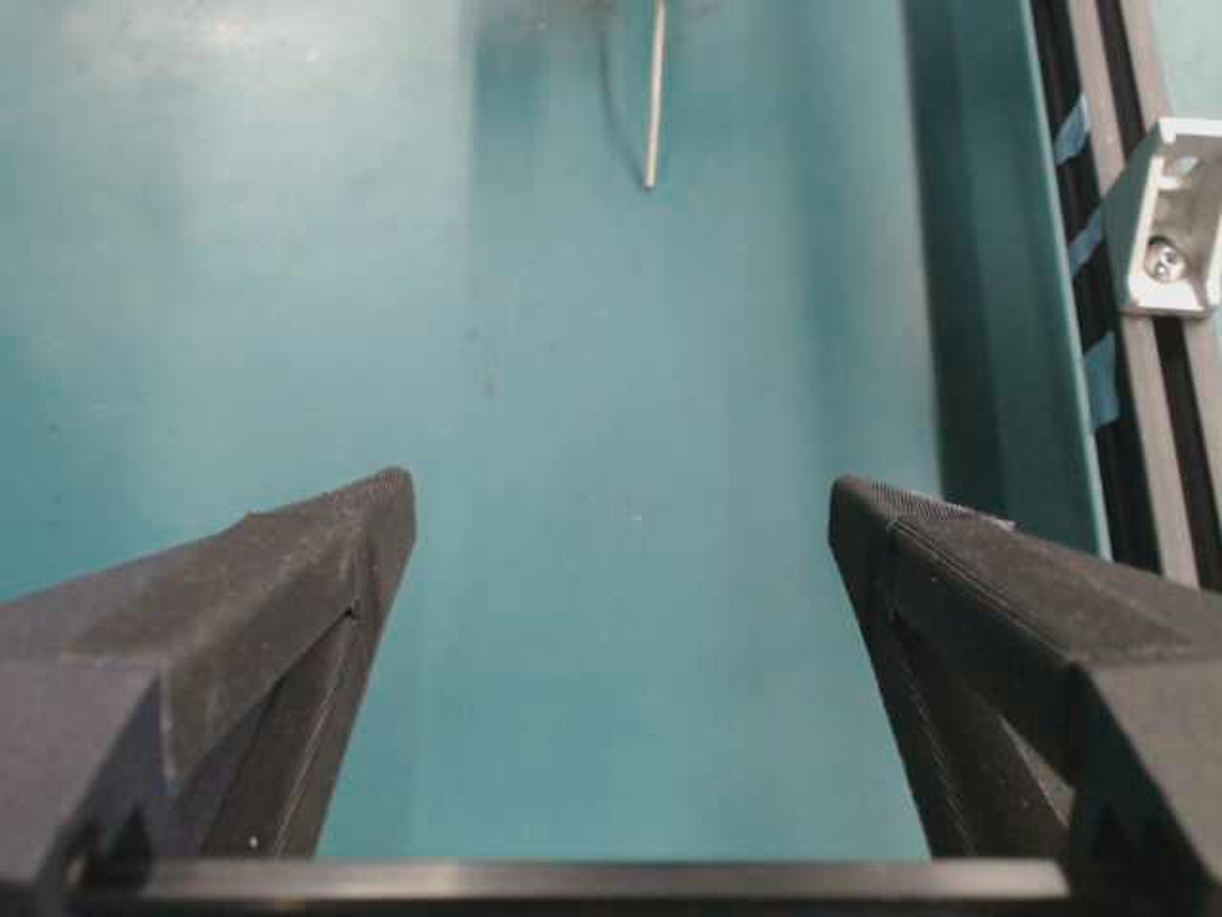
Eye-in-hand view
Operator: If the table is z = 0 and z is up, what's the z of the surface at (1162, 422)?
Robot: About 3.7 cm
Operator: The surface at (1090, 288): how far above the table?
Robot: About 2.6 cm
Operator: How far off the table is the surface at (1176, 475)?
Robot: About 3.7 cm
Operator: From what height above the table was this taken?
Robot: About 24.5 cm
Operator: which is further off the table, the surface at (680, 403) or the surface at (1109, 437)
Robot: The surface at (1109, 437)
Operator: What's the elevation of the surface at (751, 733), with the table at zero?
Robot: About 0.0 cm
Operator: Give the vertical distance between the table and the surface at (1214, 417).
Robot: About 3.7 cm
